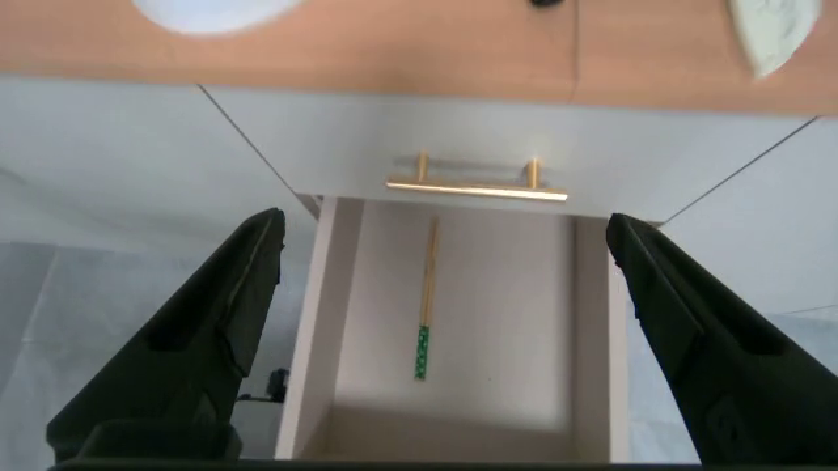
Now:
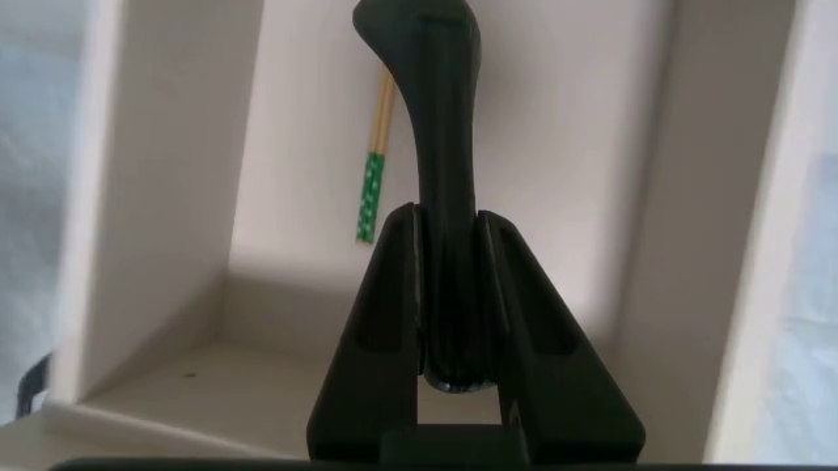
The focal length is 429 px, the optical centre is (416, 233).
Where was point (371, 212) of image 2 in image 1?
[423, 360]
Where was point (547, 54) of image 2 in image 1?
[516, 265]
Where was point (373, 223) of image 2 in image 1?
[425, 366]
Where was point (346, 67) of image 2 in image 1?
[404, 275]
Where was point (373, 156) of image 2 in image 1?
[423, 327]
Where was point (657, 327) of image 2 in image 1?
[594, 417]
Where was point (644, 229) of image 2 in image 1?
[582, 362]
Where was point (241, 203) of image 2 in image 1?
[341, 358]
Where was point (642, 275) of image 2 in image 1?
[584, 389]
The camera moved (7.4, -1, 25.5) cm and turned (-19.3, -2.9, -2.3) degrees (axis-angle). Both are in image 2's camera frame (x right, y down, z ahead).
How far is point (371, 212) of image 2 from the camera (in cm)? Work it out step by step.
In image 1: (423, 360)
Lens distortion: small
Without the rotation = (423, 360) rotated by (19.3, 2.9, 2.3) degrees = (442, 213)
Parallax in x = 442 - 371 = 71 px
Pixels from centre = 442 - 416 = 26 px
Depth = (focal length * move right - pixels from centre * move ahead) / parallax = (429 * 7.4 - 26 * 25.5) / 71 = (3174.6 - 663) / 71 = 2511.6 / 71 = 35.4 cm
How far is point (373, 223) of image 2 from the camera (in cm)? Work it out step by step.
In image 1: (425, 366)
Lens distortion: small
Without the rotation = (425, 366) rotated by (19.3, 2.9, 2.3) degrees = (444, 218)
Parallax in x = 444 - 373 = 71 px
Pixels from centre = 444 - 416 = 28 px
Depth = (focal length * move right - pixels from centre * move ahead) / parallax = (429 * 7.4 - 28 * 25.5) / 71 = (3174.6 - 714) / 71 = 2460.6 / 71 = 34.7 cm
